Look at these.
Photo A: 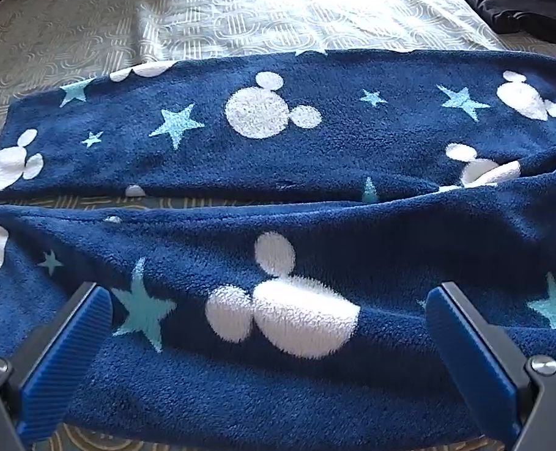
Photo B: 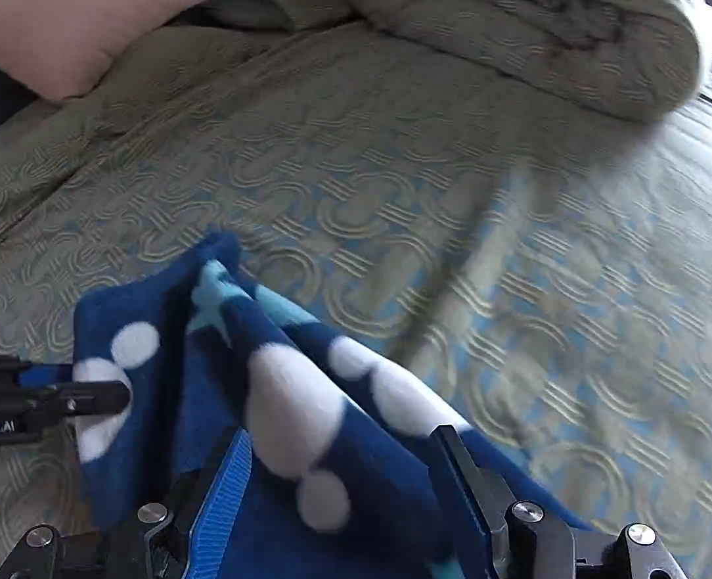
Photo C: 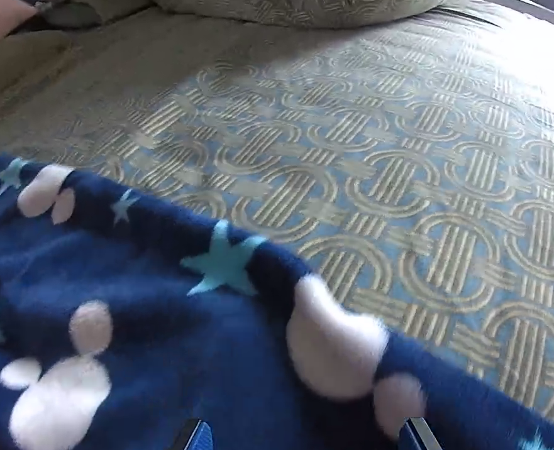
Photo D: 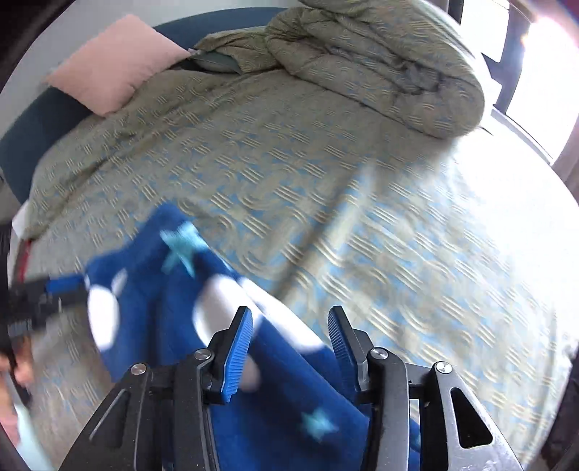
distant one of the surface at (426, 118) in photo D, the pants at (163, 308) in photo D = surface at (426, 118) in photo D
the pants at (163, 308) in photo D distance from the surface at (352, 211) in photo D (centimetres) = 23
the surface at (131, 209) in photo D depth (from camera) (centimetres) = 26
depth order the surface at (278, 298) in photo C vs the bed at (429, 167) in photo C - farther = bed at (429, 167) in photo C
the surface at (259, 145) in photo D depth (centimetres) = 32
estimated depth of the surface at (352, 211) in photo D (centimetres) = 25
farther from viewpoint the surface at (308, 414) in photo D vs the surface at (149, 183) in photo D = surface at (149, 183) in photo D
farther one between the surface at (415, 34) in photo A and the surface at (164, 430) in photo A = surface at (415, 34) in photo A
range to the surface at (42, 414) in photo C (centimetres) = 17
